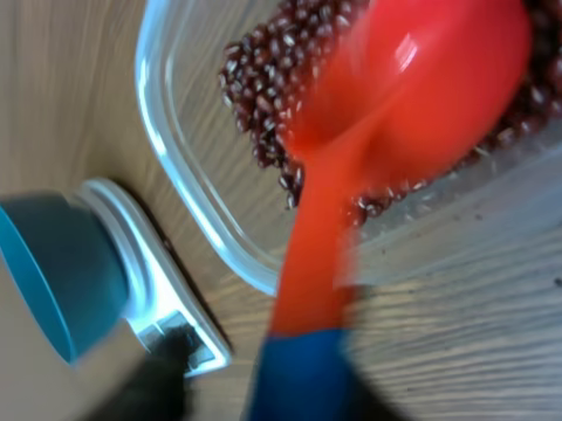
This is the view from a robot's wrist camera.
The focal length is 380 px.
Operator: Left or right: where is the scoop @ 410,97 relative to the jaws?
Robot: Right
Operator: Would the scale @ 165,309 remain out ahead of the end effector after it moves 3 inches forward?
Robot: Yes
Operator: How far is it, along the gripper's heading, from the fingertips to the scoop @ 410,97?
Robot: 2.9 centimeters
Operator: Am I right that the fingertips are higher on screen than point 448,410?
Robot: Yes
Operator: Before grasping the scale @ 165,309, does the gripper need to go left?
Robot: Yes
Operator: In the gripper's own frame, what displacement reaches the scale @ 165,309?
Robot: 8.3 centimeters to the left / 15.8 centimeters down / 20.7 centimeters forward
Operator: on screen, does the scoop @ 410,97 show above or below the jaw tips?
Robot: Above
